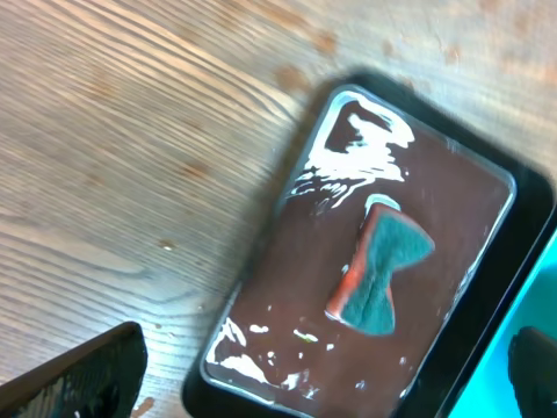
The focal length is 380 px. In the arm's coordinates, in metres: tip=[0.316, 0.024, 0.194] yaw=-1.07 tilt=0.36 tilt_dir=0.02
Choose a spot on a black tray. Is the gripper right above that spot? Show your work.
Black tray: at (457, 346)
Where the gripper would land: (282, 219)
Gap right in the image ≈ 0.141 m
Gap up in the image ≈ -0.105 m
Image right, in the arm's axes = (cos(yaw), sin(yaw)) = (cos(-1.07), sin(-1.07)) = (0.480, -0.877)
Image up, in the arm's axes = (-sin(yaw), cos(yaw)) = (0.877, 0.480)
Move = gap right × image right + gap up × image up = 0.141 × (0.480, -0.877) + (-0.105) × (0.877, 0.480) = (-0.024, -0.174) m
New position = tip + move = (0.316, 0.024) + (-0.024, -0.174) = (0.292, -0.150) m
Length of the move = √((-0.024)² + (-0.174)²) = 0.176 m
Lined up (within 0.02 m)? 0.176 ≥ 0.02, so no
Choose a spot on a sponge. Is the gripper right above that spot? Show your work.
Sponge: at (395, 244)
Where the gripper would land: (282, 219)
Gap right in the image ≈ 0.080 m
Gap up in the image ≈ -0.016 m
Image right, in the arm's axes = (cos(yaw), sin(yaw)) = (cos(-1.07), sin(-1.07)) = (0.480, -0.877)
Image up, in the arm's axes = (-sin(yaw), cos(yaw)) = (0.877, 0.480)
Move = gap right × image right + gap up × image up = 0.080 × (0.480, -0.877) + (-0.016) × (0.877, 0.480) = (0.024, -0.078) m
New position = tip + move = (0.316, 0.024) + (0.024, -0.078) = (0.340, -0.054) m
Length of the move = √(0.024² + (-0.078)²) = 0.082 m
Lined up (within 0.02 m)? 0.082 ≥ 0.02, so no
